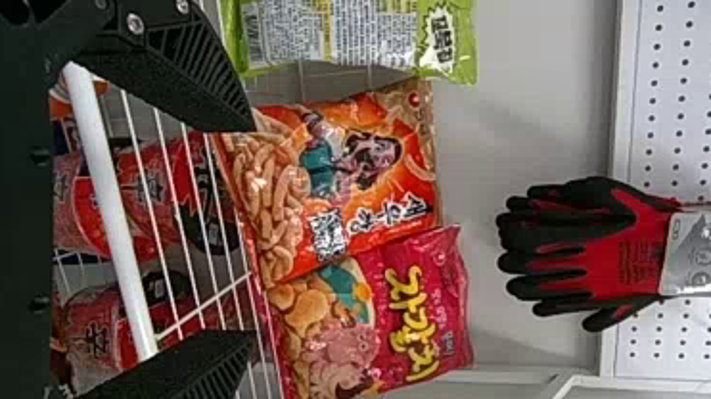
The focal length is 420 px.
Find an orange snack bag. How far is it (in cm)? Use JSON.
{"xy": [330, 179], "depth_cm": 38.1}
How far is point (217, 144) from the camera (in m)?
0.346
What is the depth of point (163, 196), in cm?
39.3
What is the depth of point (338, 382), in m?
0.440
